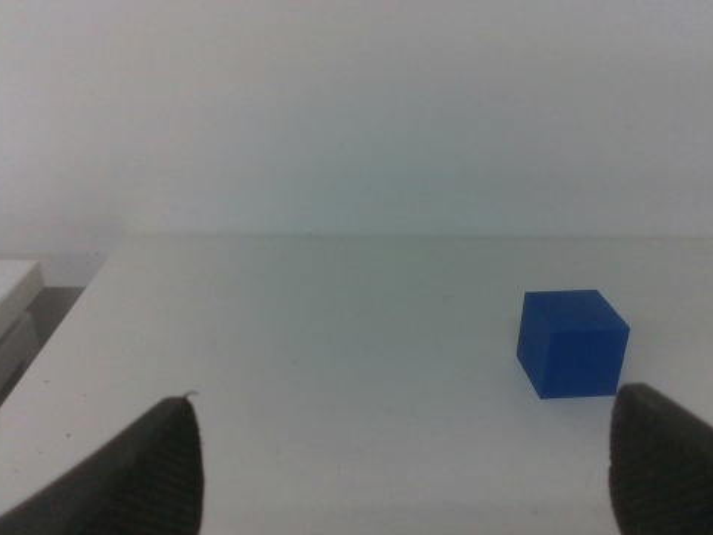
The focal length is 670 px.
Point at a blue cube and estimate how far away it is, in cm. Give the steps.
Location: (572, 345)
Opposite edges: (517, 344), (626, 344)
Apparent size = 626 - 517 = 109 px
Physical size: about 7.0 cm
Depth = focal length * physical size / apparent size = 670 * 7.0 / 109 = 43.0 cm
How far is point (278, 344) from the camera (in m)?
0.479
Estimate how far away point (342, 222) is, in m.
0.640
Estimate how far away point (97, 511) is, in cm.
8.4
